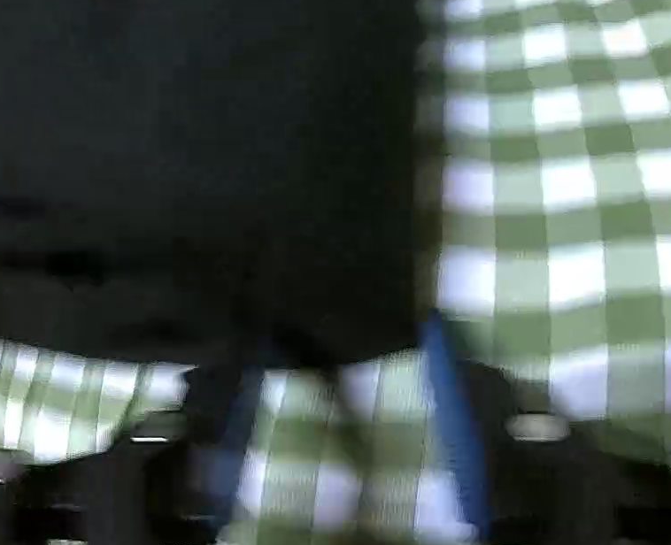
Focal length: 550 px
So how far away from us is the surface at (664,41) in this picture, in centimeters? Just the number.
14.7

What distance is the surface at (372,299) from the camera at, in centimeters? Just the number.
13.2

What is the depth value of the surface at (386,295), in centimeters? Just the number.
13.3

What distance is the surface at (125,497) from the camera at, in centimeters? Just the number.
6.8

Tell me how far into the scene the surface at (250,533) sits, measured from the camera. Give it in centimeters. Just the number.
13.4

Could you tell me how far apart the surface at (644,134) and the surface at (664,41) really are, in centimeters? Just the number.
4.2

